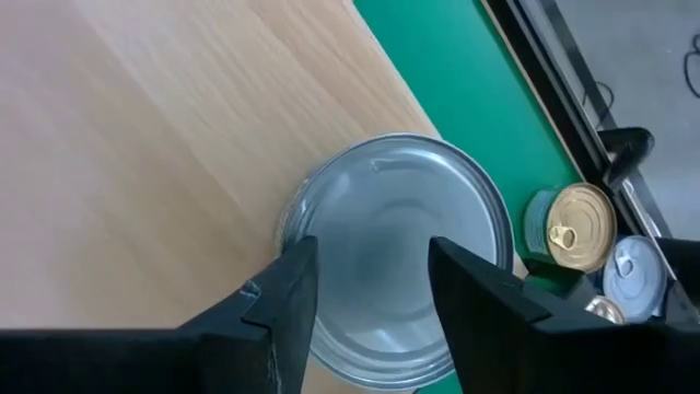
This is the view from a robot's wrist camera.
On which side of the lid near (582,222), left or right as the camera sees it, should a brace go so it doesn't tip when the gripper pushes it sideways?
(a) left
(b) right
(b)
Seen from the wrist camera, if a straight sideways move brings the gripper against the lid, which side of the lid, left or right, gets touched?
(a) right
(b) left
(b)
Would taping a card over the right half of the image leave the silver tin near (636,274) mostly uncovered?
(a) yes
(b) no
(b)
